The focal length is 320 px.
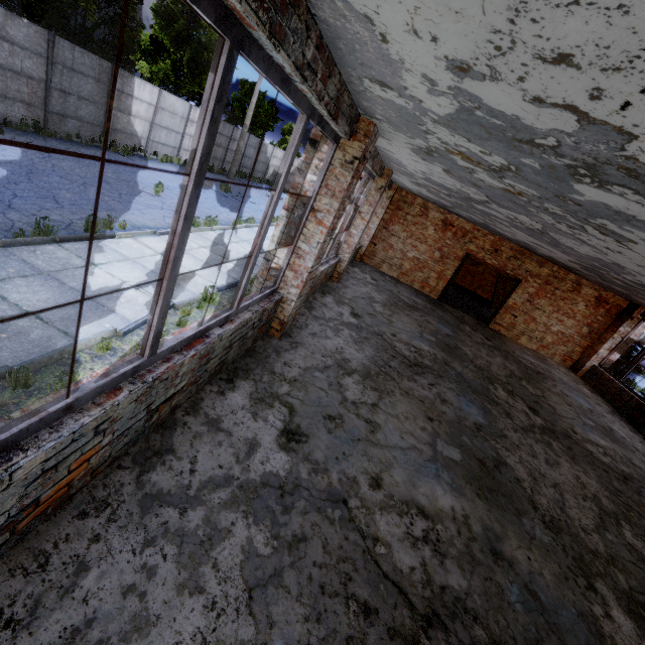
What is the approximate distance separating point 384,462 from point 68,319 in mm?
5291

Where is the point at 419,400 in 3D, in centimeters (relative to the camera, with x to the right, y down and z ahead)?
(161, 129, 534)

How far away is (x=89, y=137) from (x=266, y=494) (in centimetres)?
2043

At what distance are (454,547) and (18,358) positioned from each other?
5.63 m

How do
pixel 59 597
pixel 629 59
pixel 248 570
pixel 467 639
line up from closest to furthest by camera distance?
pixel 629 59
pixel 59 597
pixel 248 570
pixel 467 639

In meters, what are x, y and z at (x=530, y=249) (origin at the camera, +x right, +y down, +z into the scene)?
(7.04, -2.47, 10.91)

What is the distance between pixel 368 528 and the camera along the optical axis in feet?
9.46

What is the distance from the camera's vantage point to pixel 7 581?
66.8 inches

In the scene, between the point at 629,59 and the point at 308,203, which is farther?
the point at 308,203

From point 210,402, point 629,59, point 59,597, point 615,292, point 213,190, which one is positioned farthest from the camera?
point 213,190

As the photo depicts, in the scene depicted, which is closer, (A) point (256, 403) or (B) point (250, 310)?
(A) point (256, 403)

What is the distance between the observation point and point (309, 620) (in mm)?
2117

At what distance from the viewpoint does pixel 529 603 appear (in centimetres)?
294

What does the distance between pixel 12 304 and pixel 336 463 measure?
17.7ft

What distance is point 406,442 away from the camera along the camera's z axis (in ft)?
13.8

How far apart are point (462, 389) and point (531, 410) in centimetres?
205

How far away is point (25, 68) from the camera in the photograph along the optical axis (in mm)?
12625

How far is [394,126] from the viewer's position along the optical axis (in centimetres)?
357

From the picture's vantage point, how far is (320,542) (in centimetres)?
259

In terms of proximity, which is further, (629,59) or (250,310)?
(250,310)

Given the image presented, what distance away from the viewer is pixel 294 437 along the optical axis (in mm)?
3436

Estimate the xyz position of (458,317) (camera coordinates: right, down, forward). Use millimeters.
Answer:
(5165, -173, 12289)

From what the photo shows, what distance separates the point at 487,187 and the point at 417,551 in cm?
438
